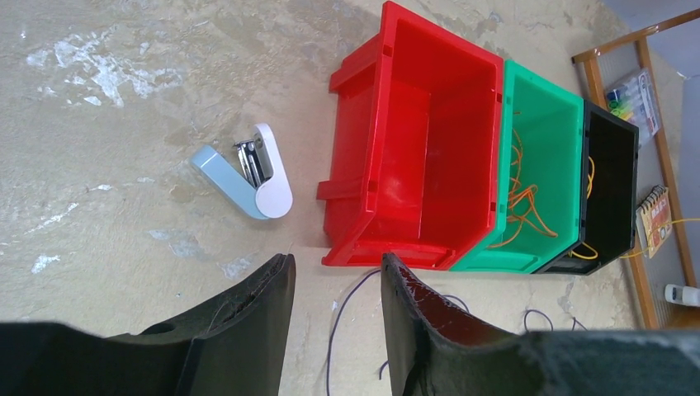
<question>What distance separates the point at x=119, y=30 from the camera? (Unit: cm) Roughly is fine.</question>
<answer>I'd estimate 22cm.</answer>
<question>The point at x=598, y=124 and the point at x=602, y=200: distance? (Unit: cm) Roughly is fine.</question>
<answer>I'd say 10cm.</answer>
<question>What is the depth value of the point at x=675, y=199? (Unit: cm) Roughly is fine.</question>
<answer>Around 60cm.</answer>
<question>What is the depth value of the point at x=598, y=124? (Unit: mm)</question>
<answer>383mm or so.</answer>
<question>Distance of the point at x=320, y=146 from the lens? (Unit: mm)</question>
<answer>It's about 291mm away.</answer>
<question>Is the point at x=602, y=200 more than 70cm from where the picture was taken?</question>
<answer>nope</answer>
